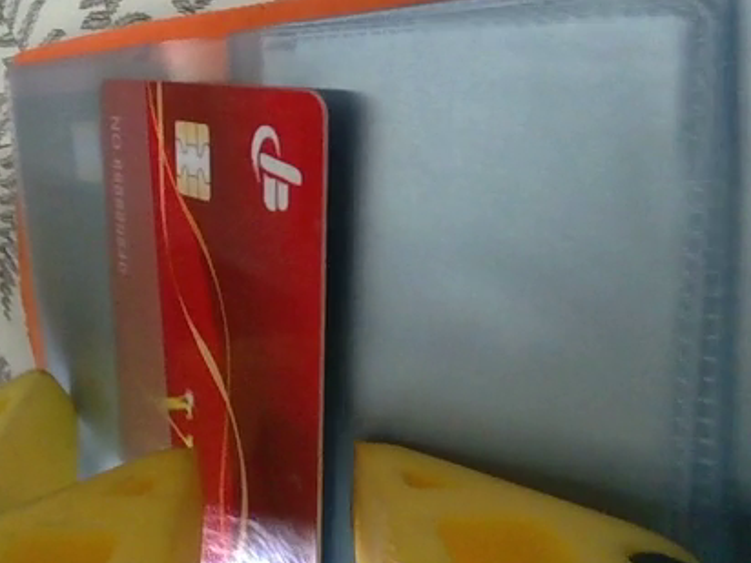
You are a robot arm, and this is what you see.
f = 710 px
### gripper cam: up or down to line up with the red credit card at column 232, row 268?
up

### If the hand keeps moving straight where it points, how far until the fingertips are level with the red credit card at column 232, row 268 in centimeters?
2.0 cm

### Find the left/right offset of the red credit card at column 232, row 268 relative to the tips of the gripper. Give it in centimeters.
left by 0.7 cm

